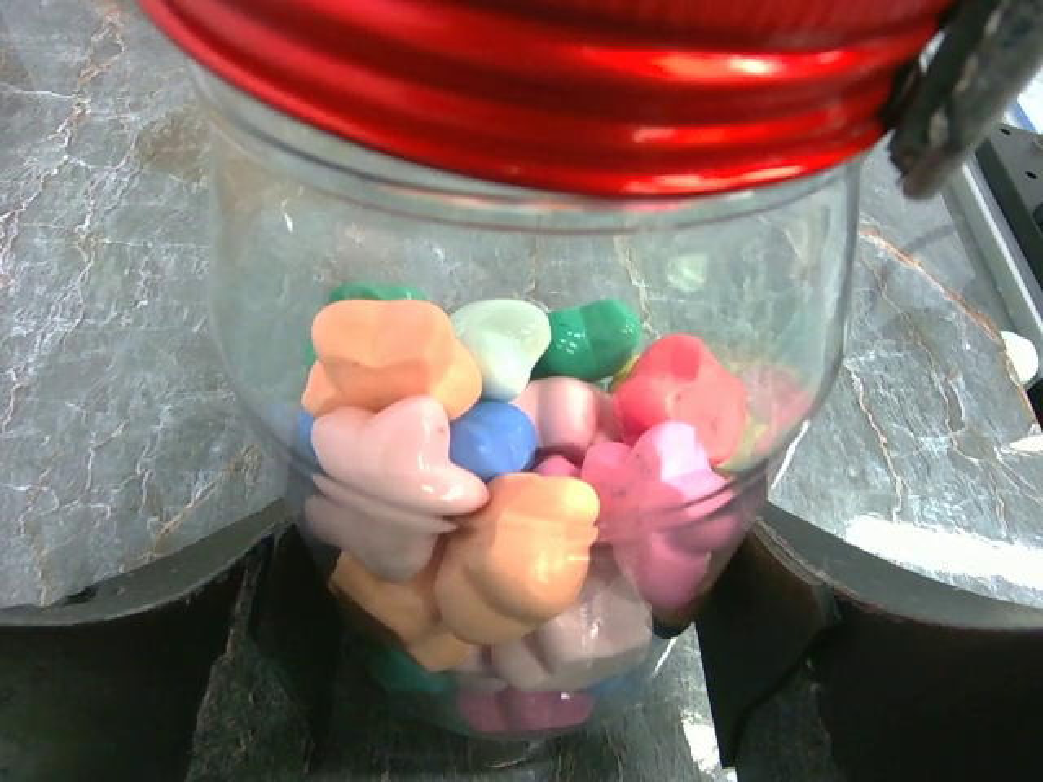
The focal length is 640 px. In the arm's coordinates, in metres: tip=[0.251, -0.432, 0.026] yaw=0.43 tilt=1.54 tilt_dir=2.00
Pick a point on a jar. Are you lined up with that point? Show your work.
Jar: at (527, 357)
Spot straight below the gripper: (513, 504)
Error right in the picture ≈ -0.011 m (measured parallel to the ground, though from here the point appears right of the landing spot)
Error up in the picture ≈ -0.024 m (measured parallel to the ground, though from here the point appears above the landing spot)
Picture right, in the arm's axes = (cos(yaw), sin(yaw)) = (cos(0.43), sin(0.43)) = (0.909, 0.417)
Picture up, in the arm's axes = (-sin(yaw), cos(yaw)) = (-0.417, 0.909)
Move = error right * picture right + error up * picture up = -0.011 * (0.909, 0.417) + (-0.024) * (-0.417, 0.909) = (0.000, -0.026) m
Target = tip + move = (0.251, -0.432) + (0.000, -0.026) = (0.251, -0.458) m
Length of the move = sqrt(0.000^2 + (-0.026)^2) = 0.026 m
Lined up (within 0.02 m)? 0.026 >= 0.02, so no
